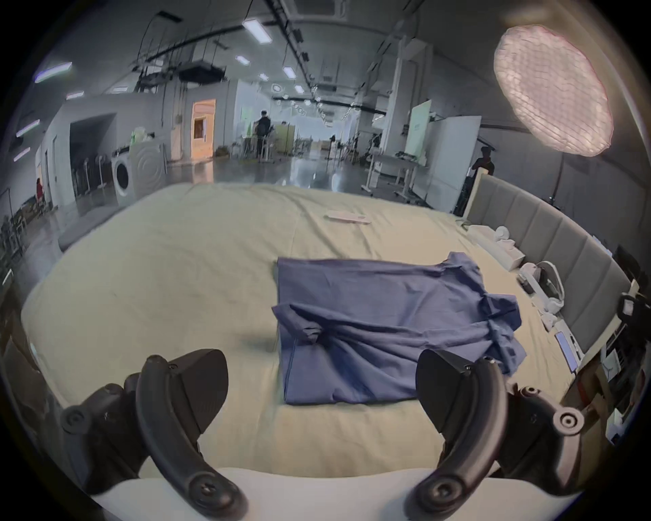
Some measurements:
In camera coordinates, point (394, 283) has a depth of 16 inches.
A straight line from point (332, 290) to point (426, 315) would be 8 inches long.
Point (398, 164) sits 116 inches from the camera.
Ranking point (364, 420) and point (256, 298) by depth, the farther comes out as point (256, 298).
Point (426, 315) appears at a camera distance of 13 inches.
